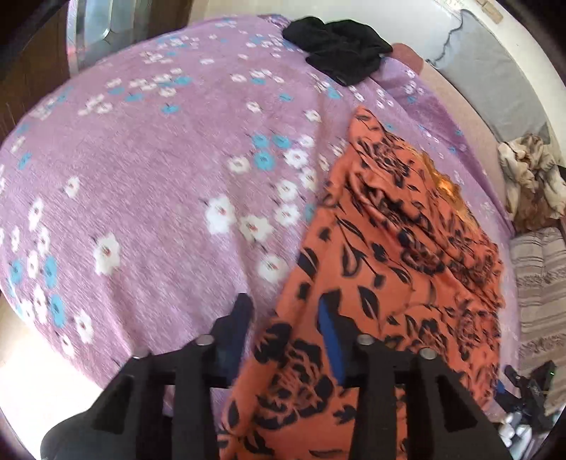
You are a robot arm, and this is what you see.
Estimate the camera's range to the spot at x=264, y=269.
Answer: It's 6 inches away.
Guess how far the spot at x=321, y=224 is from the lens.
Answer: Roughly 7 inches.
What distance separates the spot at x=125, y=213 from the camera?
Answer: The depth is 5 inches.
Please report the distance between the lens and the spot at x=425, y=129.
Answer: 18 inches or so.
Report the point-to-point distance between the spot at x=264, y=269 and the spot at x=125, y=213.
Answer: My estimate is 4 inches.
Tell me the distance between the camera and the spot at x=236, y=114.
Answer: I'd say 8 inches.
